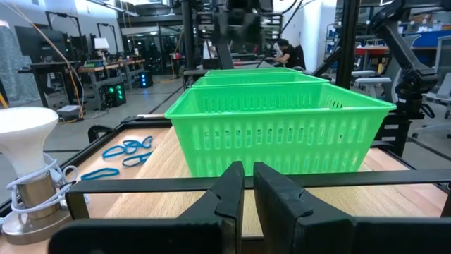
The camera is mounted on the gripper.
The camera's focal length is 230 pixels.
If arms enter from the left and right edges of the photo and the nearer arm always does the grasp, should the right arm take the white lamp at pixel column 29, row 176? No.
If the white lamp at pixel column 29, row 176 slid a bit leftward in the camera's view, would the room between it and the gripper become smaller or larger? Larger.
